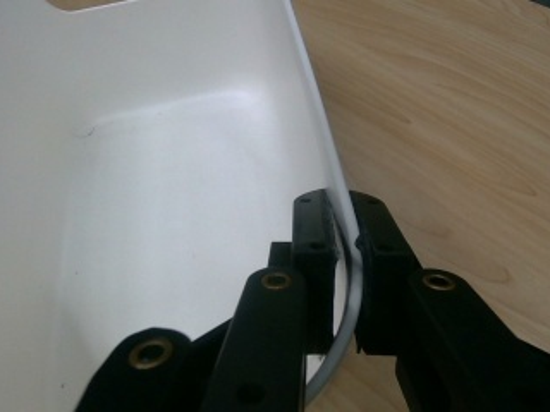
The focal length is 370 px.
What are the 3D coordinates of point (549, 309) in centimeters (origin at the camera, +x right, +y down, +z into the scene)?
(15.4, 5.8, 19.8)

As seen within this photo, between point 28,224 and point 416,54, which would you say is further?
point 416,54

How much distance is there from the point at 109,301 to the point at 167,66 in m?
0.167

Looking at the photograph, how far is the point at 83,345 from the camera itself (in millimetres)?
221

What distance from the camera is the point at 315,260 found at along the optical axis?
0.076 metres

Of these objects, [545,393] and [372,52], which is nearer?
[545,393]

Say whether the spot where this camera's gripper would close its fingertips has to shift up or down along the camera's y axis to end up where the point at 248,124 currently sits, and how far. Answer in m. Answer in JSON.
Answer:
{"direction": "up", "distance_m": 0.066}

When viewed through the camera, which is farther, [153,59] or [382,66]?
[382,66]

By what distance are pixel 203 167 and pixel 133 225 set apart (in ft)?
0.202

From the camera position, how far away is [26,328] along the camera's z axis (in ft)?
0.705

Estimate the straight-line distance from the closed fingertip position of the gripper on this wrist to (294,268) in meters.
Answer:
0.037

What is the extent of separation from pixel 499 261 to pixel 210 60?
0.771 feet

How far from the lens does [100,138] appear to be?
29.6 cm

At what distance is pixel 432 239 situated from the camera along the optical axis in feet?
0.749

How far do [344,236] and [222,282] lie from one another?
14.9 cm

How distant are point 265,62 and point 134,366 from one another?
24.3 cm

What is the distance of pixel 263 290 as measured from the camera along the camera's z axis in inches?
2.68

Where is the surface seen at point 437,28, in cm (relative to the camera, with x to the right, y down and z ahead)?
(14.6, -16.0, 32.6)

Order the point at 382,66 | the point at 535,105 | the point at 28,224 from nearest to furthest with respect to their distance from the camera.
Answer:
the point at 28,224 < the point at 535,105 < the point at 382,66

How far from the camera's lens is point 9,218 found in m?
0.231

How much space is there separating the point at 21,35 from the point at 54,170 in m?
0.087

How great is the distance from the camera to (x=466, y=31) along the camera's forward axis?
0.318m

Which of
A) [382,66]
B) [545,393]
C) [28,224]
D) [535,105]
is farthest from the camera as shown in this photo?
[382,66]

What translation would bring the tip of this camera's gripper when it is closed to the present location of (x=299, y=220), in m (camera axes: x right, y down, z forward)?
(-0.010, -0.003, -0.022)

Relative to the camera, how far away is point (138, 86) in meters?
0.286

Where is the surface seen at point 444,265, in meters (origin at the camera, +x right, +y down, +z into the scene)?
(0.103, 0.036, 0.219)

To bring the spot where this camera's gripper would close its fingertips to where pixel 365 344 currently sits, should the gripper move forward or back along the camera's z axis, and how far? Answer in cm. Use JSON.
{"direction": "back", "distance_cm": 3.3}
